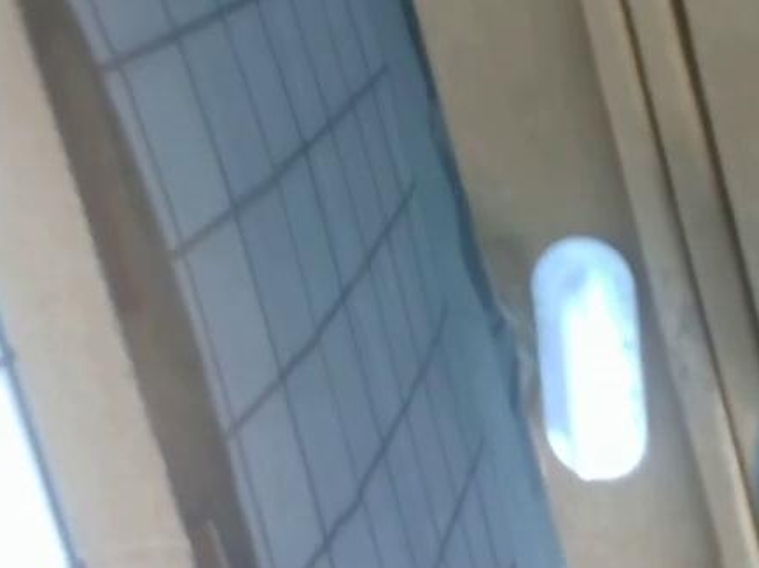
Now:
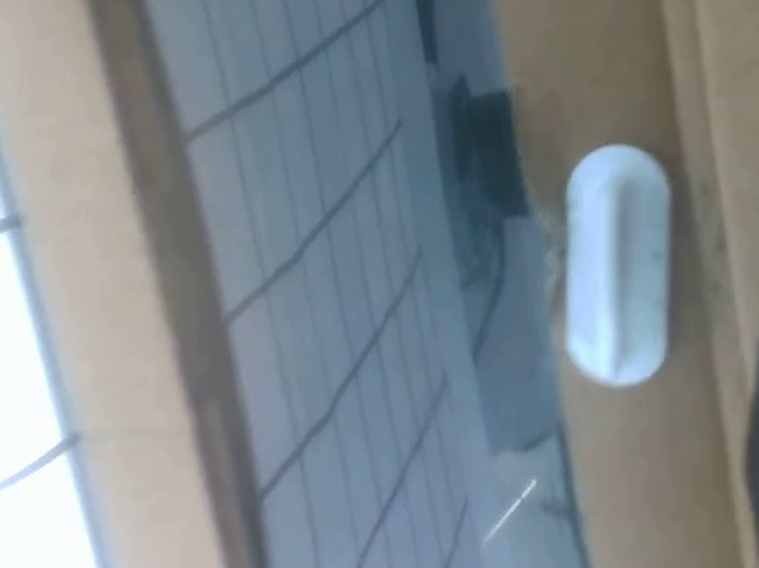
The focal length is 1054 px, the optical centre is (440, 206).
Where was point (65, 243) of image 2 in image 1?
[56, 375]
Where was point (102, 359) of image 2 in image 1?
[98, 486]
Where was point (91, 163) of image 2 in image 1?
[76, 295]
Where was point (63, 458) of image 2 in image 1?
out of view
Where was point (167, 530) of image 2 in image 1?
out of view
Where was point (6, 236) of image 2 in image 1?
out of view
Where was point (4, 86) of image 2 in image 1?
out of view
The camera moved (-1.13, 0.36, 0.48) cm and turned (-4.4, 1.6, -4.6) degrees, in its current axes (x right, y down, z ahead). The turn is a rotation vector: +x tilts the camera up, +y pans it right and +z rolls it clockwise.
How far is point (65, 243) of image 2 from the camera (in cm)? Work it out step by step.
Same point in image 1: (56, 375)
Lens distortion: small
With the camera's turn undone = (56, 375) rotated by (4.4, -1.6, 4.6) degrees = (16, 262)
Disparity in x = 16 - 65 = -49 px
Pixels from centre = 16 - 440 = -424 px
Depth = (focal length * move right - pixels from centre * move ahead) / disparity = (1054 * (-1.13) - (-424) * 0.48) / (-49) = (-1191.02 - (-203.52)) / (-49) = -987.5 / (-49) = 20.2 cm
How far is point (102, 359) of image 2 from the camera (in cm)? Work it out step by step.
Same point in image 1: (98, 486)
Lens distortion: small
With the camera's turn undone = (98, 486) rotated by (4.4, -1.6, 4.6) degrees = (53, 374)
Disparity in x = 53 - 102 = -49 px
Pixels from centre = 53 - 440 = -387 px
Depth = (focal length * move right - pixels from centre * move ahead) / disparity = (1054 * (-1.13) - (-387) * 0.48) / (-49) = (-1191.02 - (-185.76)) / (-49) = -1005.26 / (-49) = 20.5 cm
